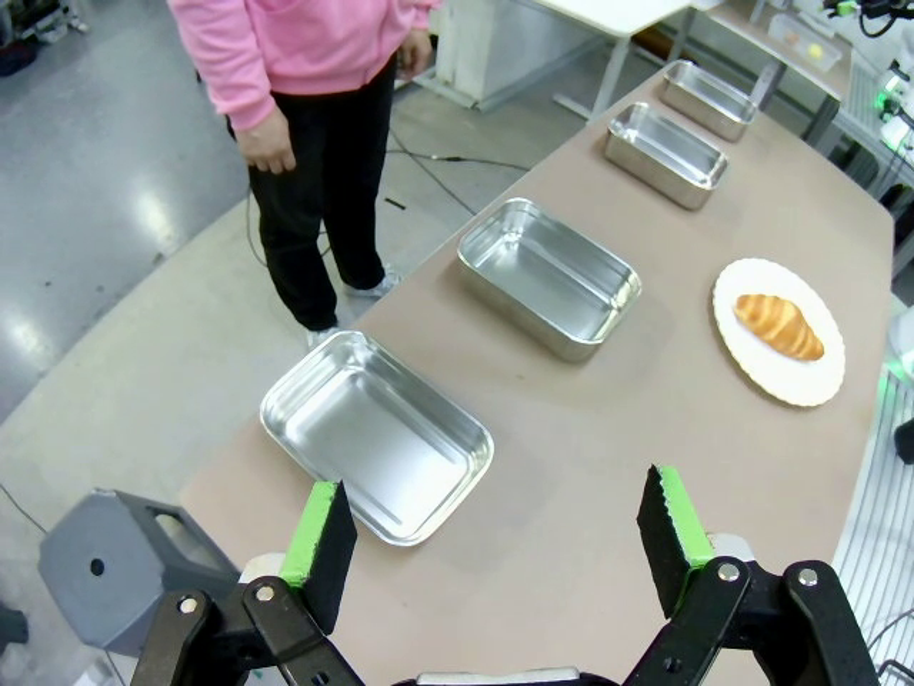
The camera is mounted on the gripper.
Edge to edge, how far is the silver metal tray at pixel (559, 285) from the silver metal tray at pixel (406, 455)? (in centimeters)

11.9 cm.

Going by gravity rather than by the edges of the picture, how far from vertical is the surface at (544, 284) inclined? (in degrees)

90 degrees.

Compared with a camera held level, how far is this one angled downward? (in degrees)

59 degrees.

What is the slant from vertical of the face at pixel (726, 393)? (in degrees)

90 degrees.

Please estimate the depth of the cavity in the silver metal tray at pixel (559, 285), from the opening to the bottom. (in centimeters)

5.3 cm.

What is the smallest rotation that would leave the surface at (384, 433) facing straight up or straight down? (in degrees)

2 degrees.

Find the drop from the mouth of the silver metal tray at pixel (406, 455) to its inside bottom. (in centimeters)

5.2 cm.

